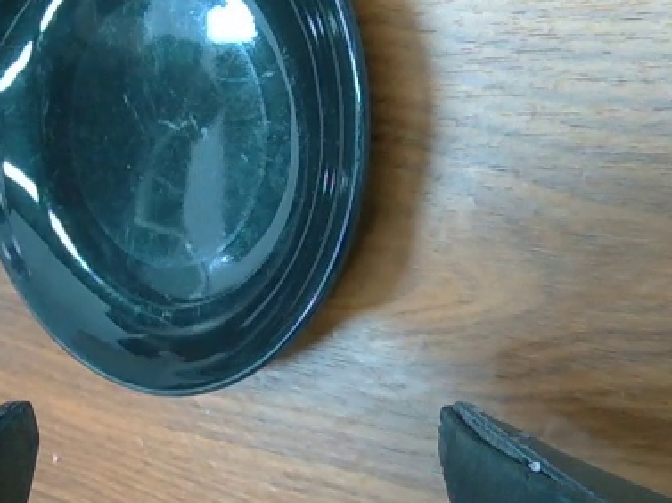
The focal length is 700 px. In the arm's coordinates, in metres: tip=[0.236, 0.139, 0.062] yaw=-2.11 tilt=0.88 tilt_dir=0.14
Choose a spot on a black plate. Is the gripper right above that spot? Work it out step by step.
Black plate: at (168, 100)
Where the gripper would land: (353, 361)
Offset right in the picture: about -0.058 m
Offset up in the picture: about 0.070 m
Picture right, in the arm's axes = (cos(yaw), sin(yaw)) = (cos(-2.11), sin(-2.11)) = (-0.513, -0.858)
Picture up, in the arm's axes = (-sin(yaw), cos(yaw)) = (0.858, -0.513)
Move = offset right * picture right + offset up * picture up = -0.058 * (-0.513, -0.858) + 0.070 * (0.858, -0.513) = (0.090, 0.014) m
New position = tip + move = (0.236, 0.139) + (0.090, 0.014) = (0.326, 0.153) m
Distance to move = sqrt(0.090^2 + 0.014^2) = 0.091 m
Lined up (within 0.02 m)? 0.091 >= 0.02, so no
